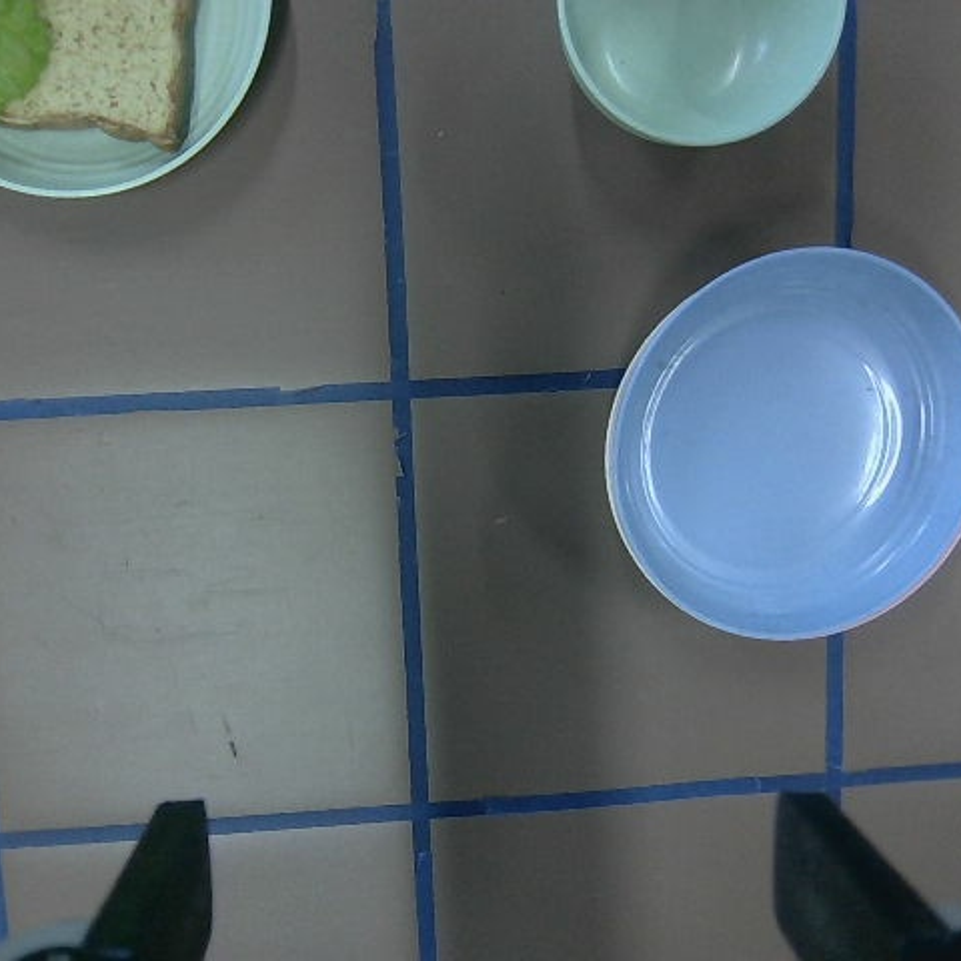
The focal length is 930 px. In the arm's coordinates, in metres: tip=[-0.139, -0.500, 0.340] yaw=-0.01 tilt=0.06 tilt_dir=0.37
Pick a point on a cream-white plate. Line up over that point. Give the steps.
Cream-white plate: at (33, 161)
Spot straight below the gripper: (404, 531)
Error right in the picture ~ -0.183 m
Error up in the picture ~ 0.196 m
Picture right, in the arm's axes = (cos(yaw), sin(yaw)) = (cos(-0.01), sin(-0.01)) = (1.000, -0.010)
Picture up, in the arm's axes = (-sin(yaw), cos(yaw)) = (0.010, 1.000)
Move = error right * picture right + error up * picture up = -0.183 * (1.000, -0.010) + 0.196 * (0.010, 1.000) = (-0.181, 0.198) m
New position = tip + move = (-0.139, -0.500) + (-0.181, 0.198) = (-0.320, -0.302) m
Length of the move = sqrt((-0.181)**2 + 0.198**2) = 0.268 m
Already lined up (within 0.02 m)? 0.268 >= 0.02, so no
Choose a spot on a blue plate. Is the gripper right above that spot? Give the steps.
Blue plate: at (801, 421)
Spot straight below the gripper: (404, 531)
Error right in the picture ~ 0.219 m
Error up in the picture ~ 0.055 m
Picture right, in the arm's axes = (cos(yaw), sin(yaw)) = (cos(-0.01), sin(-0.01)) = (1.000, -0.010)
Picture up, in the arm's axes = (-sin(yaw), cos(yaw)) = (0.010, 1.000)
Move = error right * picture right + error up * picture up = 0.219 * (1.000, -0.010) + 0.055 * (0.010, 1.000) = (0.220, 0.053) m
New position = tip + move = (-0.139, -0.500) + (0.220, 0.053) = (0.081, -0.447) m
Length of the move = sqrt(0.220**2 + 0.053**2) = 0.226 m
Lined up (within 0.02 m)? 0.226 >= 0.02, so no
